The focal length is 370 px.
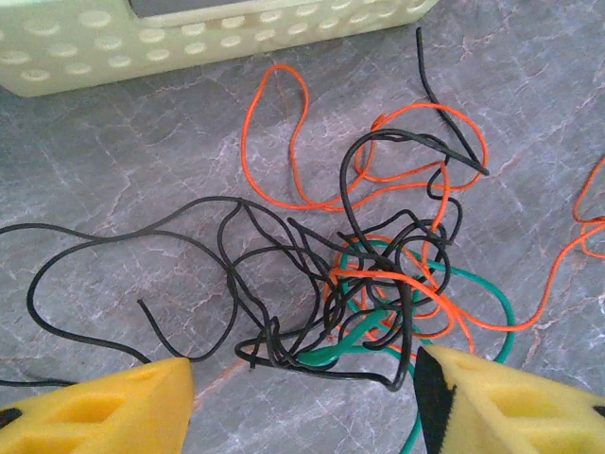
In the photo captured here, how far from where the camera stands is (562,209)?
211 mm

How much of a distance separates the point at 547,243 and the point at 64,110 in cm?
25.3

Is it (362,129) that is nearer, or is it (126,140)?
(126,140)

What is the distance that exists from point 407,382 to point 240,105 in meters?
0.159

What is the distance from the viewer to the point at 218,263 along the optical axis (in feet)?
0.553

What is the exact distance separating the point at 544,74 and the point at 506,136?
0.046 meters

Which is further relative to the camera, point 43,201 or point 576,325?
point 576,325

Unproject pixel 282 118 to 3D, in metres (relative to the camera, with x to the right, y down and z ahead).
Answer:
(-0.008, -0.052, 0.177)

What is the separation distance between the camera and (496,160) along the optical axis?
203 millimetres

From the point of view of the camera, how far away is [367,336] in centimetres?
17.9

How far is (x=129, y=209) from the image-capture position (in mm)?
161

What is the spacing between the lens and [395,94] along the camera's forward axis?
0.191 meters

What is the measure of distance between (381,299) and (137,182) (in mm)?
125

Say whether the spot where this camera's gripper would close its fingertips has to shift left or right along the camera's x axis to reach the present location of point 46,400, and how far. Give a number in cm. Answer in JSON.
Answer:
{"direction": "left", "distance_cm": 4.8}

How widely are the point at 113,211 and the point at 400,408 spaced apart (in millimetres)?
165

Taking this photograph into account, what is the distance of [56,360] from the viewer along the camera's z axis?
15.3cm

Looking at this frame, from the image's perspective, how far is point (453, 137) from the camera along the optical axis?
0.647 ft

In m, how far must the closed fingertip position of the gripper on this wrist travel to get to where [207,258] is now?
0.088

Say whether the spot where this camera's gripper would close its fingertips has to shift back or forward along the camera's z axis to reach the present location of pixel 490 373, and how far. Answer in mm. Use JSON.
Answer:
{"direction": "back", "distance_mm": 19}

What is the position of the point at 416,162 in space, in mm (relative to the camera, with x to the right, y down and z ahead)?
(61, -34, 192)

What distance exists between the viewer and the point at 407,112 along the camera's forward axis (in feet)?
0.629

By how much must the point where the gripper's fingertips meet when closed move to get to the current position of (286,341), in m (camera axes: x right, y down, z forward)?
(-0.006, 0.019, 0.080)

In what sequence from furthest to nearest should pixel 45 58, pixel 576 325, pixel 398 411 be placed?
pixel 576 325, pixel 398 411, pixel 45 58

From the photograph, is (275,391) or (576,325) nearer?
(275,391)

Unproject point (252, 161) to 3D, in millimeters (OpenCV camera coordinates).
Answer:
(-21, -31, 173)

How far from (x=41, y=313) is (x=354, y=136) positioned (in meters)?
0.160

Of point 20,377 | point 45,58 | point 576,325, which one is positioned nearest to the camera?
point 45,58
